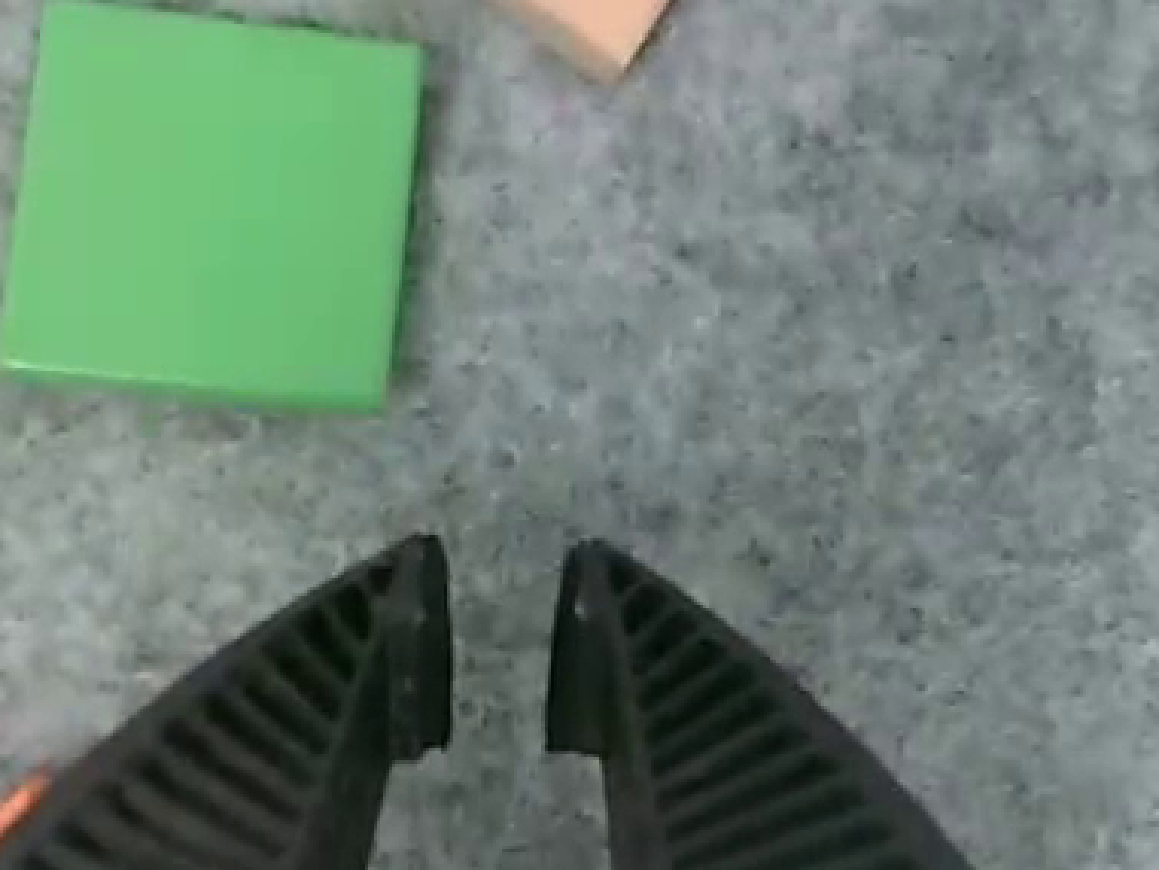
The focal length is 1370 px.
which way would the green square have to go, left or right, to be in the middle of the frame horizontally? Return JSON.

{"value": "right"}

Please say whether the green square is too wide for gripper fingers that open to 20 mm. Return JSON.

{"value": true}

